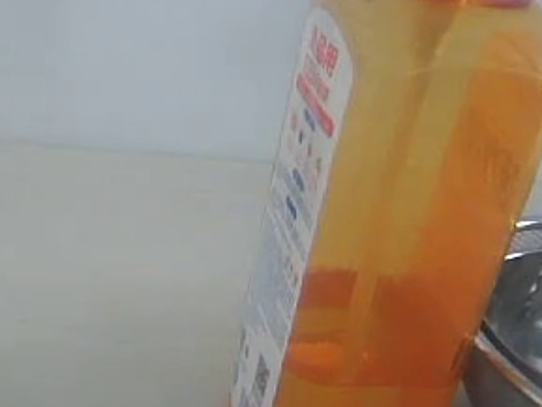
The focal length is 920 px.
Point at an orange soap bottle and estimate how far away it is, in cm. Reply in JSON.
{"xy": [391, 220], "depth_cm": 31.8}
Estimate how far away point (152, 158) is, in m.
0.672
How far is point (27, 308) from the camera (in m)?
0.486
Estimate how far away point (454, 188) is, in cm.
31.2
